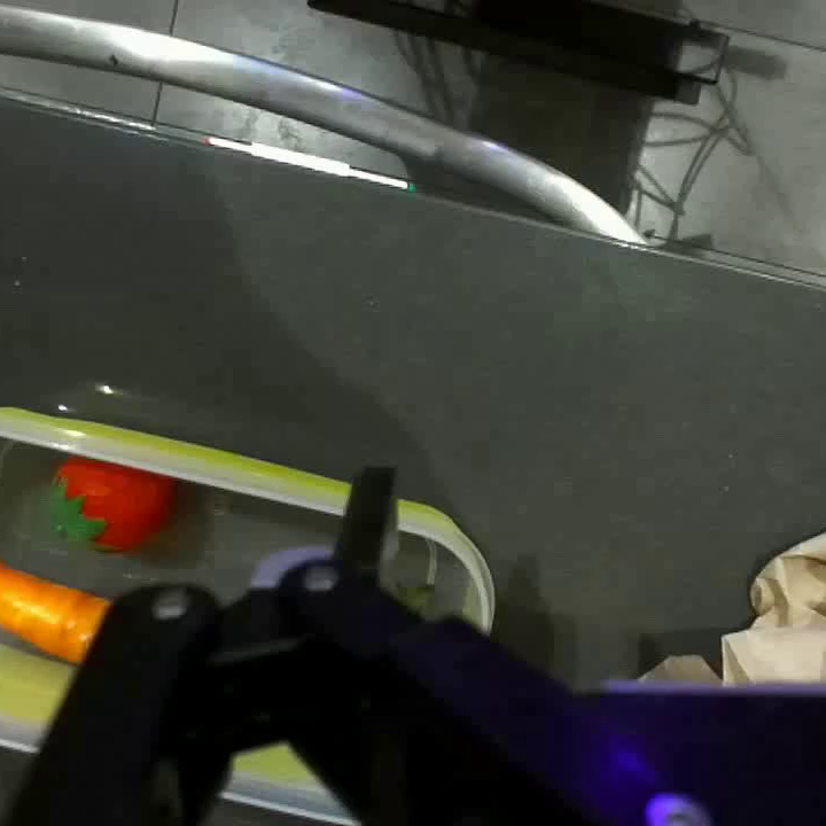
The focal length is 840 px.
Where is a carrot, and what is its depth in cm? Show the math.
Location: (45, 612)
Edge pixels: (5, 629), (26, 574)
Apparent span = sqrt((26 - 5)^2 + (629 - 574)^2) = 59 px
True span: about 2.3 cm
Depth = focal length * true span / apparent span = 840 * 2.3 / 59 = 32.7 cm
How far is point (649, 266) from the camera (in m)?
0.349
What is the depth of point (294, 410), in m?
0.360
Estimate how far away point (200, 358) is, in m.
0.359
